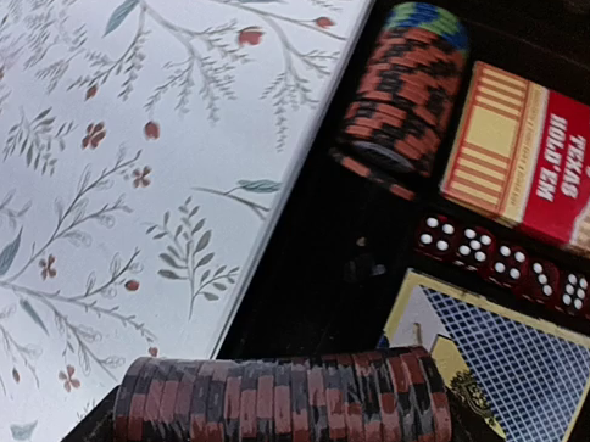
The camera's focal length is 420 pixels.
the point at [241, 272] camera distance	185 mm
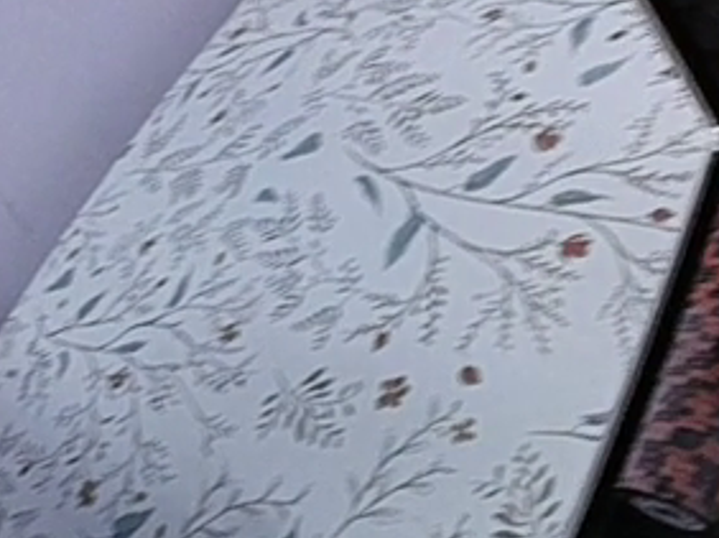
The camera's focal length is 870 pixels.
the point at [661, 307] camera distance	301 mm
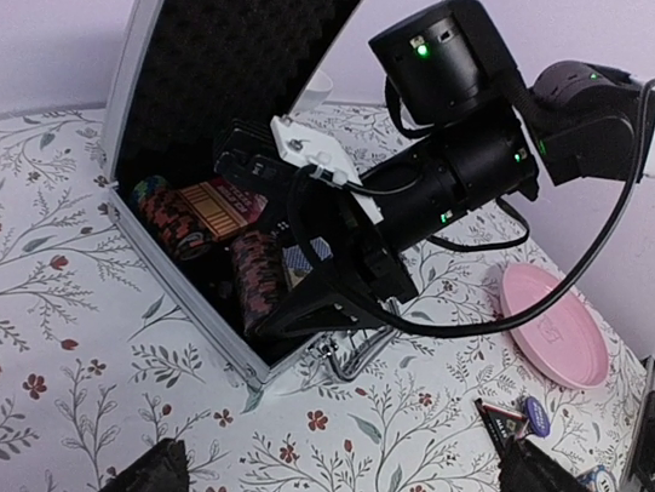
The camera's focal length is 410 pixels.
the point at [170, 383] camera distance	256 mm
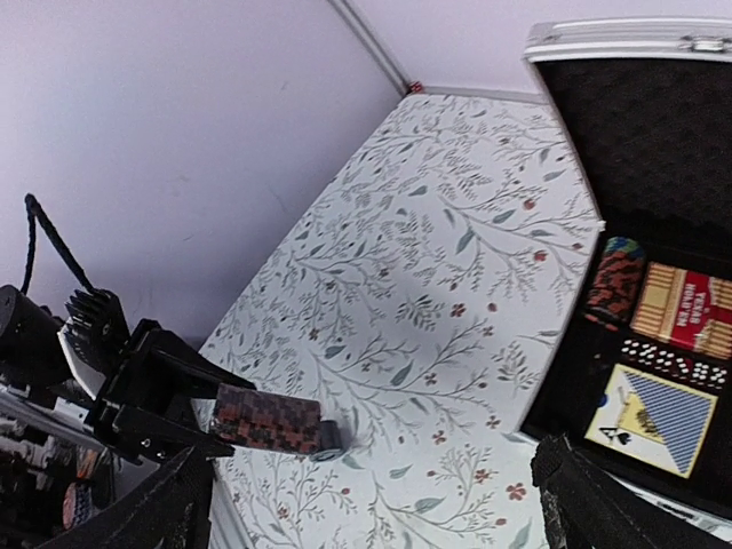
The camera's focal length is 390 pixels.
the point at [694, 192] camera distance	215 mm
